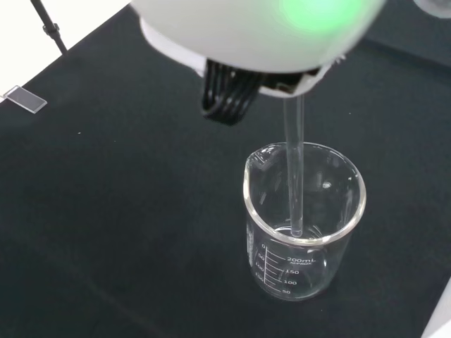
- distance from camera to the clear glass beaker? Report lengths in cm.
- 26.0 cm.
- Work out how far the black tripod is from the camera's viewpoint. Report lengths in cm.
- 104.2 cm.
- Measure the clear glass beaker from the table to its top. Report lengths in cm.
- 10.0 cm.
